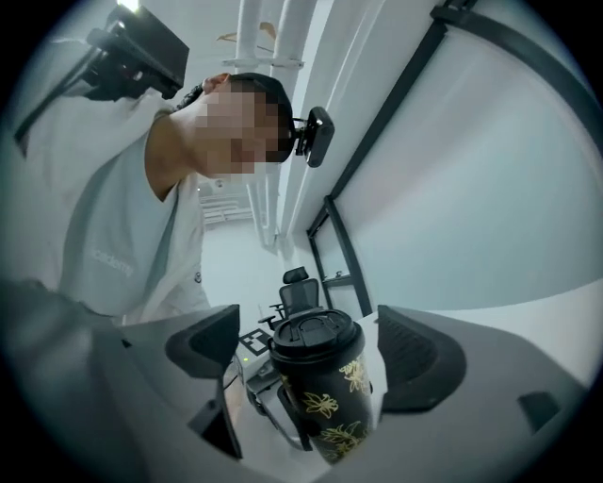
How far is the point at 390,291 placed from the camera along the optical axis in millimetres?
974

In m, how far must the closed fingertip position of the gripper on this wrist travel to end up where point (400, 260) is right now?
1.02

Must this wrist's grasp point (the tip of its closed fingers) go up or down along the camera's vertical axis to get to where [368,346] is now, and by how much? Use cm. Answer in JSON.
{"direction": "down", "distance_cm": 25.2}

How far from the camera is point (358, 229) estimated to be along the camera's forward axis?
1.25 meters

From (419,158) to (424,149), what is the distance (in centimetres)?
5.4

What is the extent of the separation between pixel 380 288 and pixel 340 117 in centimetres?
127.9

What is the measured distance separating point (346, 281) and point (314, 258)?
33.24 inches

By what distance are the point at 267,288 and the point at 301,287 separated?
1673mm

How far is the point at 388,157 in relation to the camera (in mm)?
788

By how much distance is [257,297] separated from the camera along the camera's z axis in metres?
2.93

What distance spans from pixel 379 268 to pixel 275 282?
2.50 meters

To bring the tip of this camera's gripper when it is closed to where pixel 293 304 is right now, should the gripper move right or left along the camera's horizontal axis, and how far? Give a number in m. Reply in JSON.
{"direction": "left", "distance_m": 0.103}

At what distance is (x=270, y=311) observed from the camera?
2877 millimetres

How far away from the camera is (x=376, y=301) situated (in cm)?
112.9

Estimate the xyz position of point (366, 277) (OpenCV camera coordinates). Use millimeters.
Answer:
(587, 352, 1220)

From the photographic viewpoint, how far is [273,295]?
3007 millimetres

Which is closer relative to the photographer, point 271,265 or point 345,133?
point 345,133

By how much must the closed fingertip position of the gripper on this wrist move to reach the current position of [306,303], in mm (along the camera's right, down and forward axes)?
(52, 679, 1446)

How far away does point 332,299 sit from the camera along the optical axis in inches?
78.35

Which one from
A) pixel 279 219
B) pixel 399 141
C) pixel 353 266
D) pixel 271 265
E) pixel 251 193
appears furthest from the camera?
pixel 271 265

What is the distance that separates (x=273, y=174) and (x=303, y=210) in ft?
1.92

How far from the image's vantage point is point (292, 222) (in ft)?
7.06

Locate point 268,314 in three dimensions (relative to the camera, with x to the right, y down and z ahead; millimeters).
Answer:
(-752, 1633, 2845)

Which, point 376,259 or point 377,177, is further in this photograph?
point 376,259

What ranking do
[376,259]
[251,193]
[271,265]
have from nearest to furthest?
[376,259], [251,193], [271,265]

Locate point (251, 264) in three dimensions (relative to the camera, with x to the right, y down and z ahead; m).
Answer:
(-1.180, 0.578, 3.132)

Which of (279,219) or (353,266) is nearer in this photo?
(353,266)
